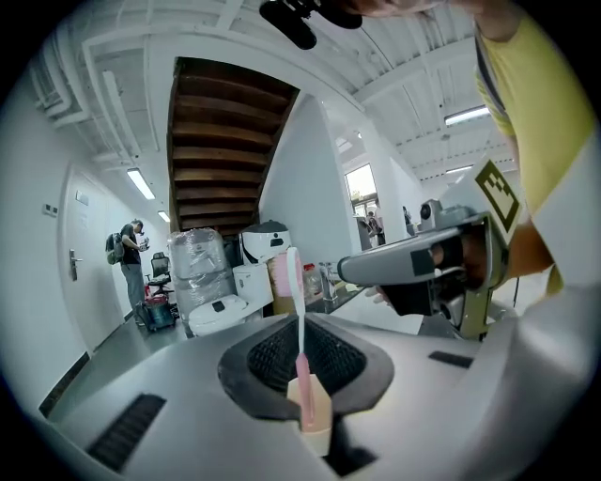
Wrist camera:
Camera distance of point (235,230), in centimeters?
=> About 248.6 centimeters
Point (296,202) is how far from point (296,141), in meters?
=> About 0.777 meters
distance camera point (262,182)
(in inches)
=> About 80.2 inches
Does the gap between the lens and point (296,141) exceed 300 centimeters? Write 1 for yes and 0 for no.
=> 0
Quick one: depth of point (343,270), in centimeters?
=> About 13.4 centimeters
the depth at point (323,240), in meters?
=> About 1.457 meters
